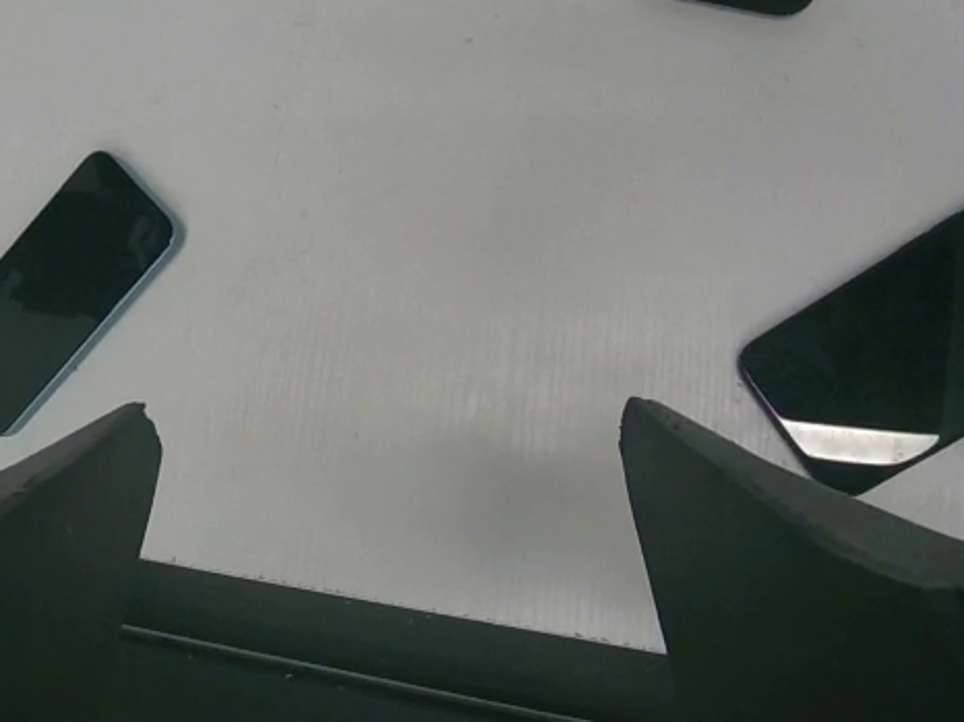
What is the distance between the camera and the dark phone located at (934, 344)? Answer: 307mm.
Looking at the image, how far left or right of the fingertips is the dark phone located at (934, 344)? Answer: Right: 212mm.
